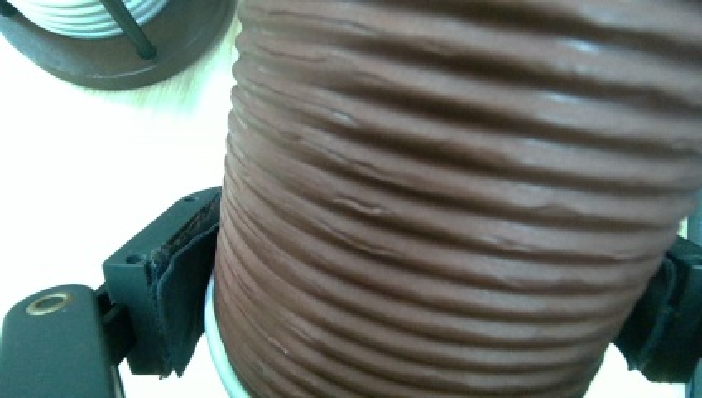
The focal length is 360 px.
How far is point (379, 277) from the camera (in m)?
0.049
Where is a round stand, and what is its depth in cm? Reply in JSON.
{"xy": [116, 50], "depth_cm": 16.3}
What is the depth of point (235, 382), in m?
0.067
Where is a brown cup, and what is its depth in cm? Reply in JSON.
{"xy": [464, 199], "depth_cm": 4.4}
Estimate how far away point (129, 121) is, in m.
0.169
